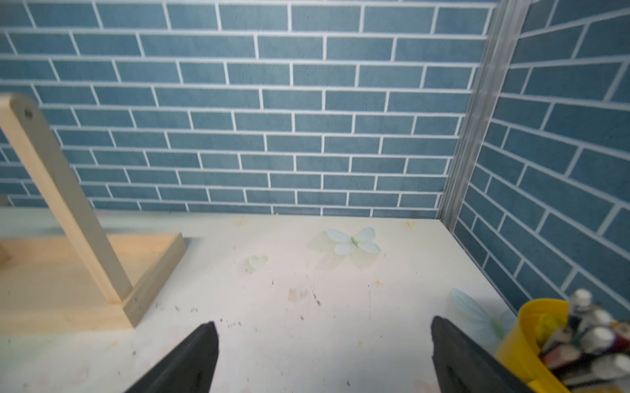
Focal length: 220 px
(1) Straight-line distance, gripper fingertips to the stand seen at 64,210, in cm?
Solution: 28.6
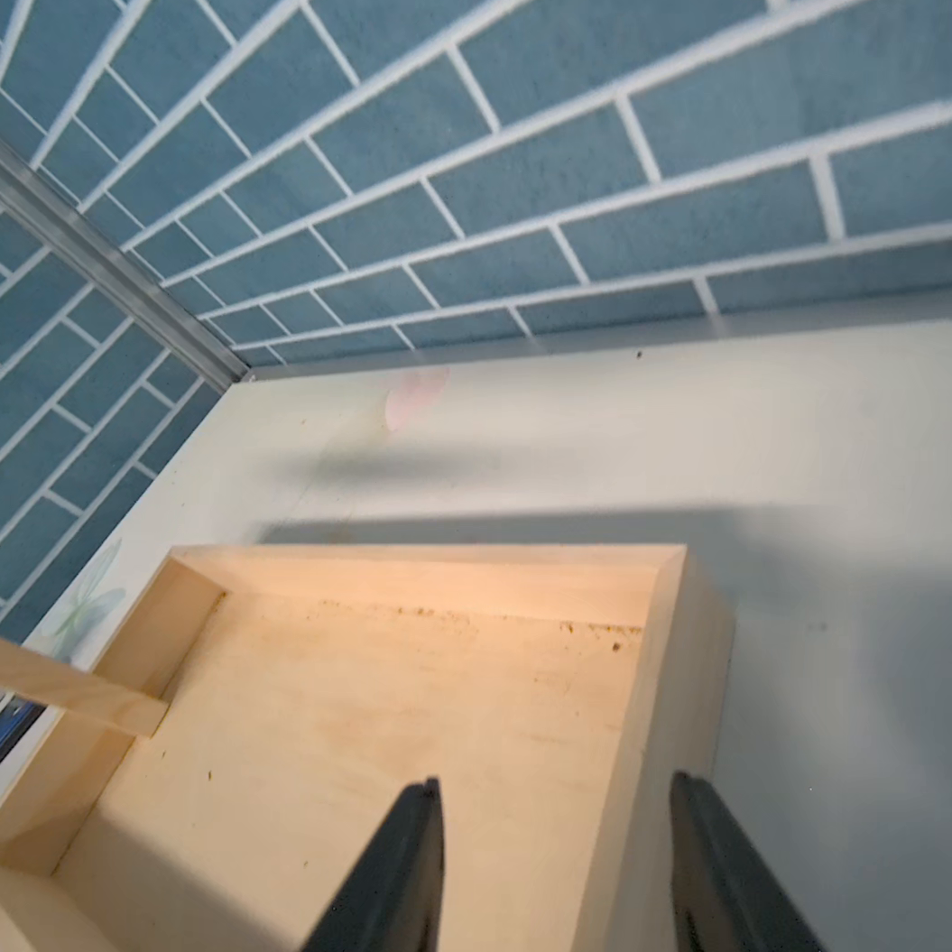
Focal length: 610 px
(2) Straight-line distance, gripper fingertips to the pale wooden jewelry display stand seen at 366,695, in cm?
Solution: 16.7
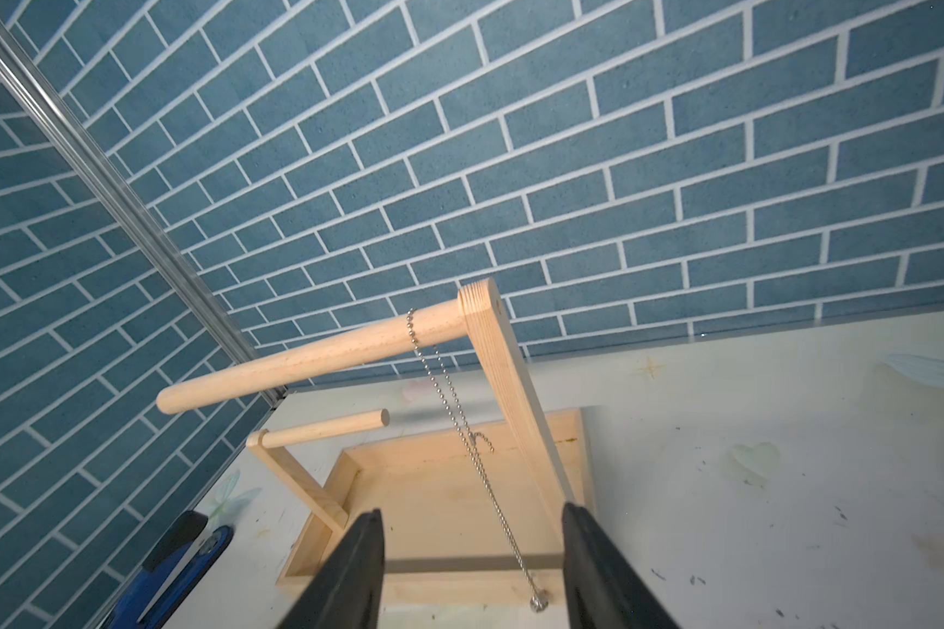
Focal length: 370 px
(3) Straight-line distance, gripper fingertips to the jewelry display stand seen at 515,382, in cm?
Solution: 9.7
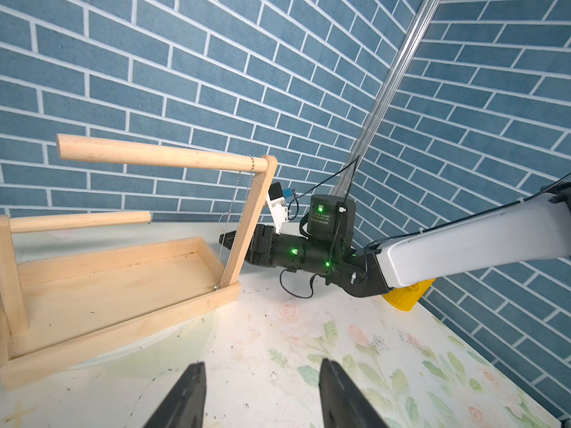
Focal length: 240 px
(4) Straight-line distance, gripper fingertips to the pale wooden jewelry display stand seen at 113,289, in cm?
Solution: 36.3
